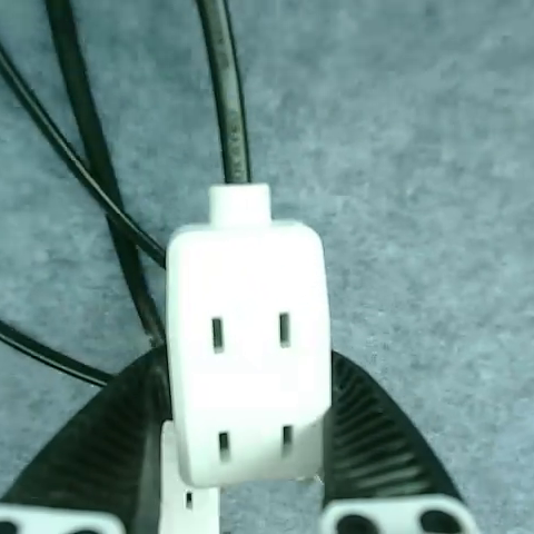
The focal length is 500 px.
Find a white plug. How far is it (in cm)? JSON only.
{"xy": [248, 299], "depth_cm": 9.4}
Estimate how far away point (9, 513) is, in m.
0.074
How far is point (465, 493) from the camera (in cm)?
17.8
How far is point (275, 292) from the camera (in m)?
0.094
